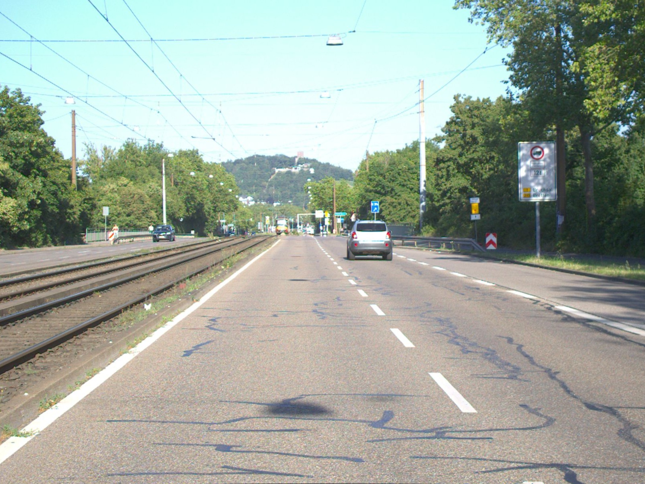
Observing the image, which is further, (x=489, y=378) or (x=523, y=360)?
(x=523, y=360)

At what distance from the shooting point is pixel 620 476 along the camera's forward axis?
339 inches

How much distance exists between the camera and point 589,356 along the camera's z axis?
646 inches

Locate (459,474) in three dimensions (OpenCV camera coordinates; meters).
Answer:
(0.86, 1.44, 8.63)

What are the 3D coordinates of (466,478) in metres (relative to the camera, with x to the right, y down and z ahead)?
(0.88, 1.43, 8.41)

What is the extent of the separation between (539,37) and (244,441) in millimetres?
53862

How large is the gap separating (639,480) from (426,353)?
8264 millimetres

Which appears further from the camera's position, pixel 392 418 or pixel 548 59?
pixel 548 59

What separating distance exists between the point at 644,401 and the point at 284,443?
12.8 ft

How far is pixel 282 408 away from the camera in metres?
11.5

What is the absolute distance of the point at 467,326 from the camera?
21001 mm

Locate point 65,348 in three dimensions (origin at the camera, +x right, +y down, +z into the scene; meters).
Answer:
(-3.25, 1.33, 17.48)

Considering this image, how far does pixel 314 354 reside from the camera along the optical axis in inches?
644

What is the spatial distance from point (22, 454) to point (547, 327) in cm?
1311

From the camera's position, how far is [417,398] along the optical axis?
40.3 feet

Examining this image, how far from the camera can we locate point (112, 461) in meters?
8.92

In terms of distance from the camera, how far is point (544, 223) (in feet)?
245

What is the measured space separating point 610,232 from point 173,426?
53.6m

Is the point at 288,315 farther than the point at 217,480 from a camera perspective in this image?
Yes

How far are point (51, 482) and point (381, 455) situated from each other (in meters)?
2.25

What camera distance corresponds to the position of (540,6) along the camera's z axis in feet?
211

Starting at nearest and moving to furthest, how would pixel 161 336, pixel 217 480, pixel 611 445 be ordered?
pixel 217 480 < pixel 611 445 < pixel 161 336

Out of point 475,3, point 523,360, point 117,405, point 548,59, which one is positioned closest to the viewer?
point 117,405
